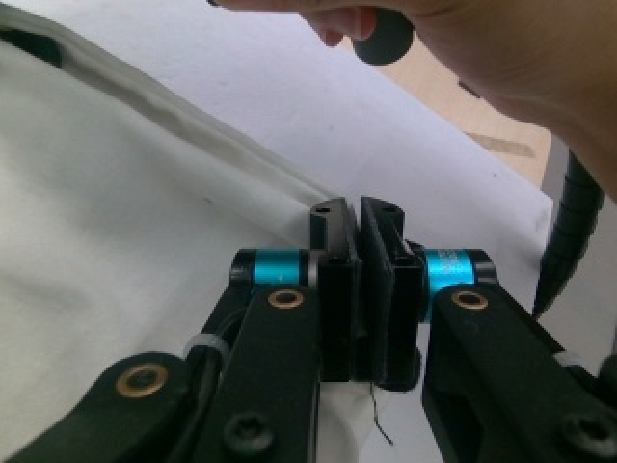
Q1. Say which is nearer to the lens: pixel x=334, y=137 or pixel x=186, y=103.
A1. Pixel x=186, y=103

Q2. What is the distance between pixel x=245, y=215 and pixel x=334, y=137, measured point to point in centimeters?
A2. Approximately 7 cm

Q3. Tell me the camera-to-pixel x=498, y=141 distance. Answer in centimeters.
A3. Approximately 27 cm

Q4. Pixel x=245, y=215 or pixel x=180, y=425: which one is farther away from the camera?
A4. Pixel x=245, y=215

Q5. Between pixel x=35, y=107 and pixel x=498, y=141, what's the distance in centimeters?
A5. Approximately 26 cm

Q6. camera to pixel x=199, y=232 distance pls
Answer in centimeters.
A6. Approximately 17 cm

